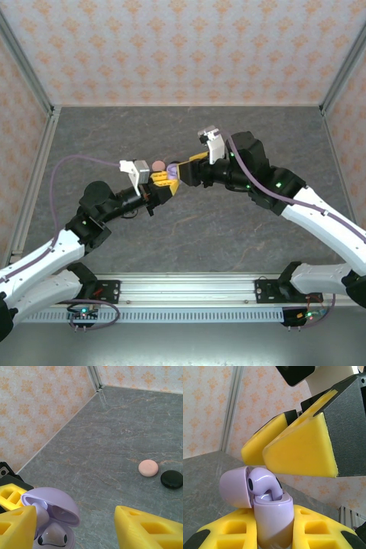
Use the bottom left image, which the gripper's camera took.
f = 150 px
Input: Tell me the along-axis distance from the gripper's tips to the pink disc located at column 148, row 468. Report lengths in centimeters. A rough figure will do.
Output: 28 centimeters
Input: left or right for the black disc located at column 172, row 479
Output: right
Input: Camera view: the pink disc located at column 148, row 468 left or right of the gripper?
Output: right
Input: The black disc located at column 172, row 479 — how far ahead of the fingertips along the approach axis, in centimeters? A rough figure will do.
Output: 23 centimeters
